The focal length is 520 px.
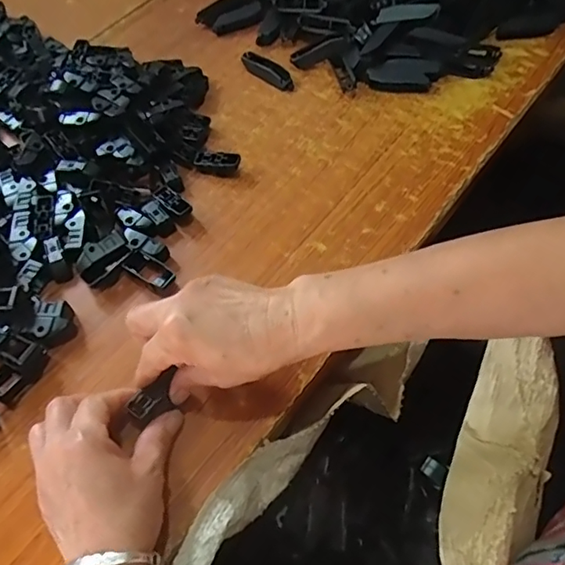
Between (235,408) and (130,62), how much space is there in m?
0.413

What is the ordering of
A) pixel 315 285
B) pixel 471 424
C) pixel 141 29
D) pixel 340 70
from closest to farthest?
pixel 315 285, pixel 471 424, pixel 340 70, pixel 141 29

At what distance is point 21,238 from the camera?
1.600ft

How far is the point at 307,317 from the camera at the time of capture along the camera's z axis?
337mm

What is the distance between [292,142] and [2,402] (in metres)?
0.370

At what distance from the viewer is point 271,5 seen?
26.06 inches

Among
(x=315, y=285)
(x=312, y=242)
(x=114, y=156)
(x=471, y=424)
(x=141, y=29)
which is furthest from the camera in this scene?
(x=141, y=29)

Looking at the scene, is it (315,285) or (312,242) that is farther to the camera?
(312,242)

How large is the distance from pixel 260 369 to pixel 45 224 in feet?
0.937

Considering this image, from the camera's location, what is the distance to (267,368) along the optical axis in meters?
0.348

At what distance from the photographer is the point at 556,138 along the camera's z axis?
74.8 centimetres

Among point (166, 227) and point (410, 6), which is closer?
point (166, 227)

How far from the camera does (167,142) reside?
0.546 meters

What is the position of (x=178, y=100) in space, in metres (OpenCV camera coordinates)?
(-0.115, -0.201, 0.577)

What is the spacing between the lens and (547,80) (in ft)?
1.874

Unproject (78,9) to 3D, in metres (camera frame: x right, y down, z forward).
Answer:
(-0.276, -0.369, 0.707)

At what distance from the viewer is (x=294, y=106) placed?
590mm

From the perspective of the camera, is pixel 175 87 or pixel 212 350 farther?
pixel 175 87

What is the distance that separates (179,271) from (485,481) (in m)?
0.305

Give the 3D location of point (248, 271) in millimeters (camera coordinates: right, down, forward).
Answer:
(-31, -10, 478)

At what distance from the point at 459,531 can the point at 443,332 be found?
13.3 centimetres

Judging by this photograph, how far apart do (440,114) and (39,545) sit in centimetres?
53.9

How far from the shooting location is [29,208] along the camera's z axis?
50.7 cm
